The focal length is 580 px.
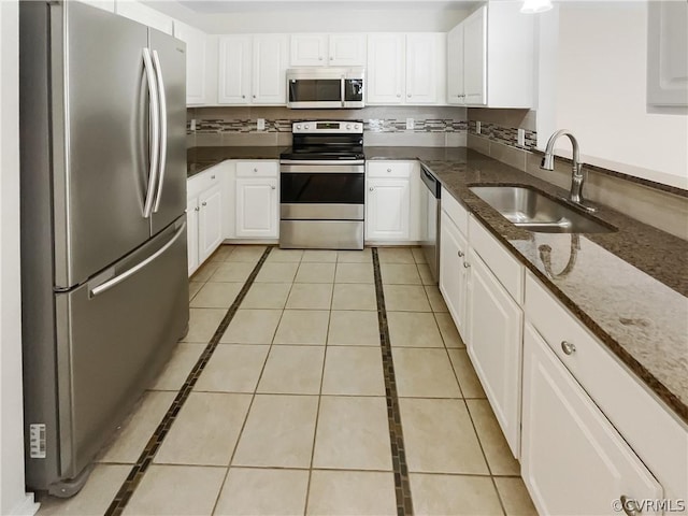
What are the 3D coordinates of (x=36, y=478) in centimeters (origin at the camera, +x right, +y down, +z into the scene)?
(-98, 70, 184)

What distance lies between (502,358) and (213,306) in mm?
2239

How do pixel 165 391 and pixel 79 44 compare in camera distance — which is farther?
pixel 165 391

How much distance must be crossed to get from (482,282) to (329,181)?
291 centimetres

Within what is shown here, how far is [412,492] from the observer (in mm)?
1941

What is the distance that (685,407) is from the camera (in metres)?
0.89

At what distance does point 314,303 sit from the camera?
3.90 metres

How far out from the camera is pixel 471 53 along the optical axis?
171 inches

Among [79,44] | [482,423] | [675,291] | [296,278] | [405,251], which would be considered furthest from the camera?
[405,251]

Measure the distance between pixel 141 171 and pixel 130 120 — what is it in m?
0.21

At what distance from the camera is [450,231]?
3.38 meters

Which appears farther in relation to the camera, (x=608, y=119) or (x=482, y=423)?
(x=608, y=119)

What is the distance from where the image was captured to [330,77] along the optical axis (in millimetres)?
5344

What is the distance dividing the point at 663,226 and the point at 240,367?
1.99m

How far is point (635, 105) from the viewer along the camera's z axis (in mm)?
3336

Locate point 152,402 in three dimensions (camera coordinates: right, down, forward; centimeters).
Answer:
(-84, 64, 255)

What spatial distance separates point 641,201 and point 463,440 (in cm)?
119

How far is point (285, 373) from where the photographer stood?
285 cm

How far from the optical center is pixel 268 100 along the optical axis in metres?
5.52

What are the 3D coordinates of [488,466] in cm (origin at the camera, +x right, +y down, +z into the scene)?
(52, 75, 209)

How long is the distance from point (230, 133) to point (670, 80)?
5.15 metres

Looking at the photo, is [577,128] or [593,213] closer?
[593,213]

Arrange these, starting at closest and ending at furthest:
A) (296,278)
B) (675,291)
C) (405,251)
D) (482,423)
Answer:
(675,291)
(482,423)
(296,278)
(405,251)
